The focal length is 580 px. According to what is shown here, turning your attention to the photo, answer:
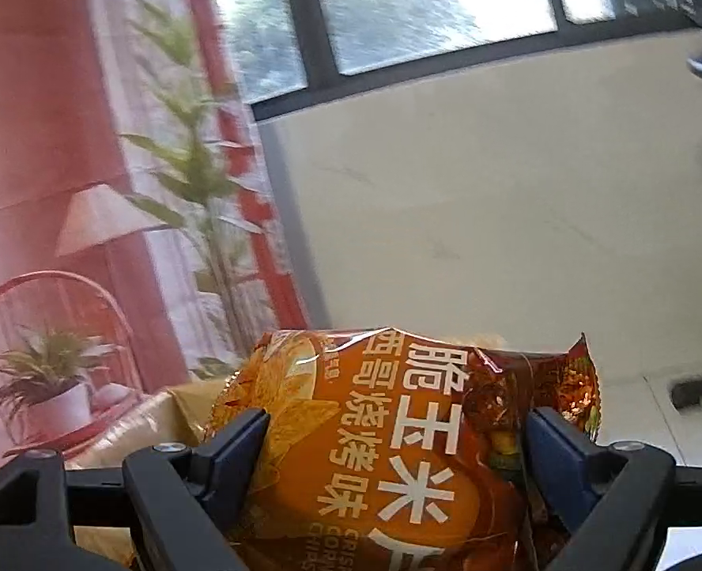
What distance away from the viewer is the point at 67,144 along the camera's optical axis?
1.126 meters

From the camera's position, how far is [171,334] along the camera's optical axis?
131.5 cm

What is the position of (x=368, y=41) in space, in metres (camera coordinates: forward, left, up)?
(1.694, -0.046, 0.741)

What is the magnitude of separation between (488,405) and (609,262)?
159.4cm

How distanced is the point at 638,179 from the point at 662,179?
0.070 meters

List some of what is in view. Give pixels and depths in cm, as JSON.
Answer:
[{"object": "darker orange corn-chip bag", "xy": [401, 446], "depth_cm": 11.4}]

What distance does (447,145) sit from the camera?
157.6cm

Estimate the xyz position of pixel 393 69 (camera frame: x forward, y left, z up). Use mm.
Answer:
(1669, -119, 637)

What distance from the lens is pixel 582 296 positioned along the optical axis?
160.0 centimetres

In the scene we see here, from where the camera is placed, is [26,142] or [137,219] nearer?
[26,142]

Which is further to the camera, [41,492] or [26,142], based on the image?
[26,142]

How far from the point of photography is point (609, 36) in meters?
1.449

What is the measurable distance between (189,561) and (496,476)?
68 millimetres

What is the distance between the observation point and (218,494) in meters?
0.102

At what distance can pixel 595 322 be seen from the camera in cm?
161.0

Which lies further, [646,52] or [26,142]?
[646,52]

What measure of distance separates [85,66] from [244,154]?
477 millimetres

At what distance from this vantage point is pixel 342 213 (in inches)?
67.06
